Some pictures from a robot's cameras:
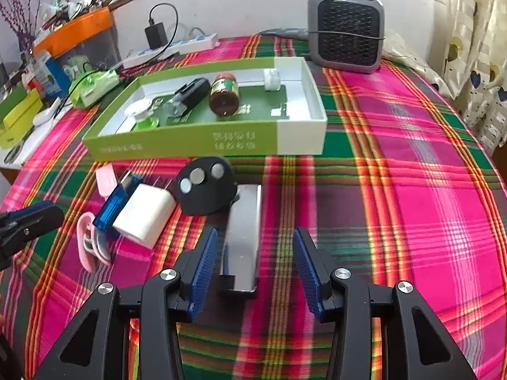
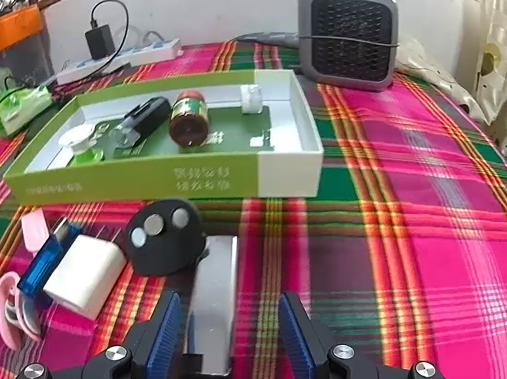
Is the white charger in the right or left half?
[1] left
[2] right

[1] left

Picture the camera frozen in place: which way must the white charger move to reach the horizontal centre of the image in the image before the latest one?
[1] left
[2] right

[2] right

